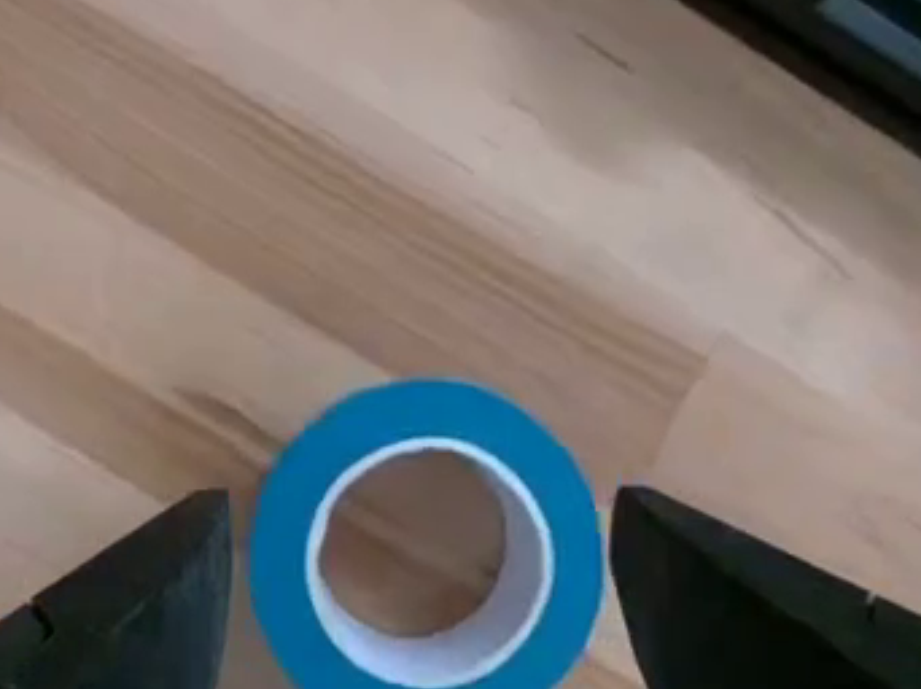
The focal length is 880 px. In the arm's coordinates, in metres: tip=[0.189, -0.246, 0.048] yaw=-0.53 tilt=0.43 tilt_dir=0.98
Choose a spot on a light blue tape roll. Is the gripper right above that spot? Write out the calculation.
Light blue tape roll: at (424, 558)
Spot straight below the gripper: (397, 488)
Gap right in the image ≈ 0.005 m
Gap up in the image ≈ -0.013 m
Image right, in the arm's axes = (cos(yaw), sin(yaw)) = (cos(-0.53), sin(-0.53)) = (0.863, -0.506)
Image up, in the arm's axes = (-sin(yaw), cos(yaw)) = (0.506, 0.863)
Move = gap right × image right + gap up × image up = 0.005 × (0.863, -0.506) + (-0.013) × (0.506, 0.863) = (-0.002, -0.014) m
Goal = tip + move = (0.189, -0.246) + (-0.002, -0.014) = (0.187, -0.260) m
Distance to move = √((-0.002)² + (-0.014)²) = 0.014 m
Lined up (within 0.02 m)? 0.014 < 0.02, so yes
